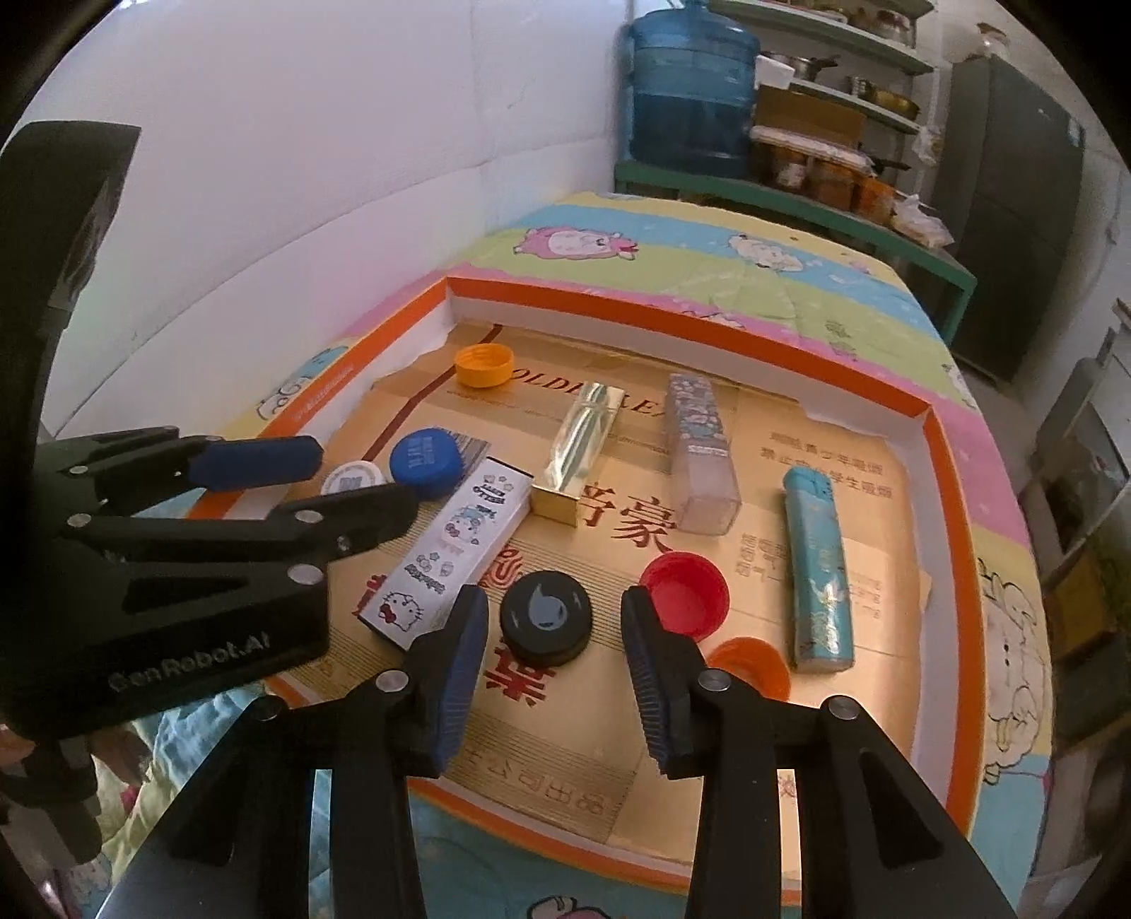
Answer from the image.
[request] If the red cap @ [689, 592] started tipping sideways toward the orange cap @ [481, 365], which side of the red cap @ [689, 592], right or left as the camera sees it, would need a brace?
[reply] Left.
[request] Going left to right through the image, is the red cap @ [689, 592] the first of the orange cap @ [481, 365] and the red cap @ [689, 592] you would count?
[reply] No.
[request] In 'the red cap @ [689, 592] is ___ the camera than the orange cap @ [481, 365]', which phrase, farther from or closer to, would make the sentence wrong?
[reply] Farther from.
